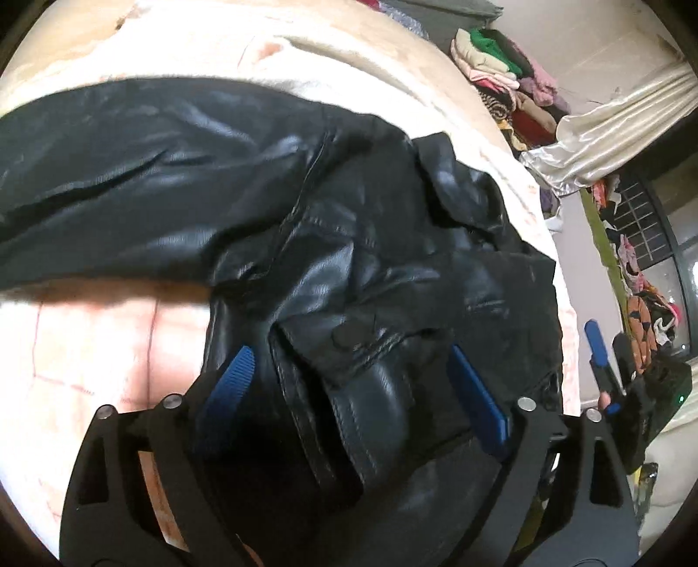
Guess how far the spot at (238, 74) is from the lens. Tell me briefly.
From the viewpoint of this photo, the spot at (238, 74) is 169 mm away.
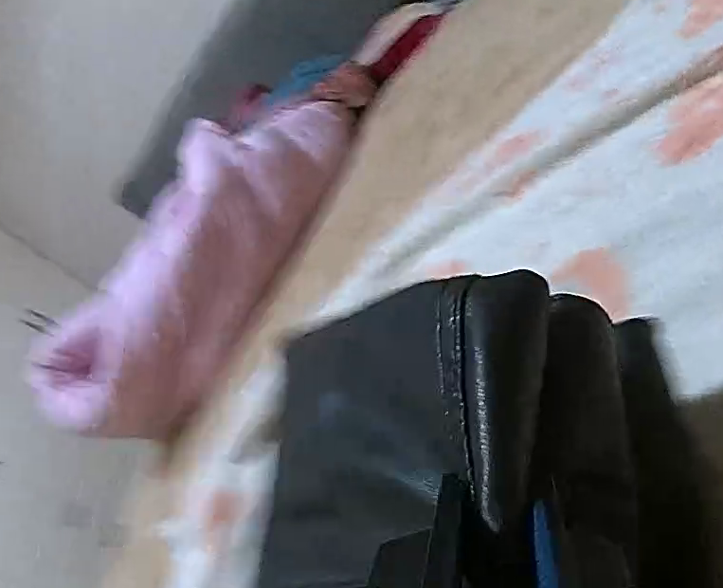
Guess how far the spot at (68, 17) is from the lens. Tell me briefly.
From the viewpoint of this photo, the spot at (68, 17) is 2100 mm away.
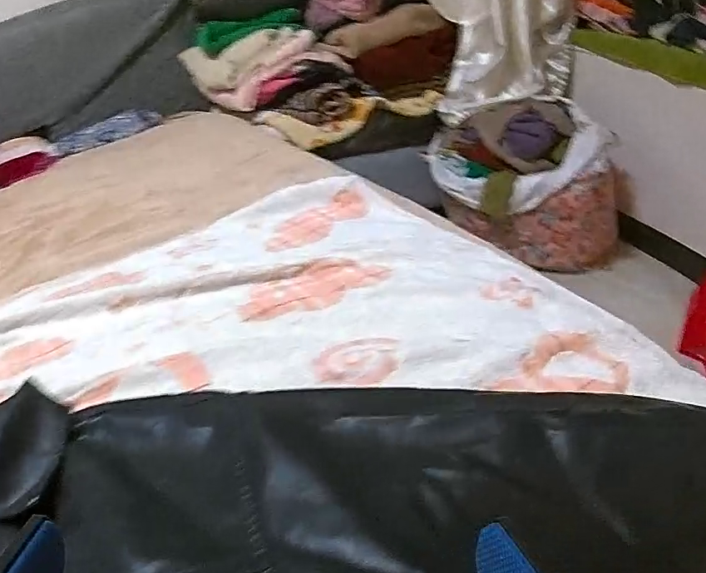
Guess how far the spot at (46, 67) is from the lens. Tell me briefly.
From the viewpoint of this photo, the spot at (46, 67) is 1524 mm away.
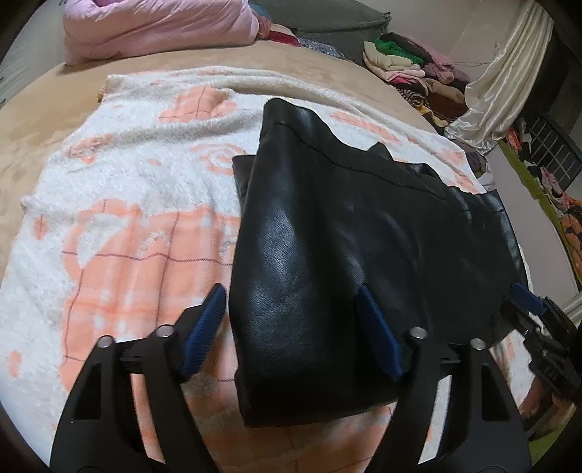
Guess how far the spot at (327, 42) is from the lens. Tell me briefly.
From the viewpoint of this photo, the spot at (327, 42) is 1280 mm away.
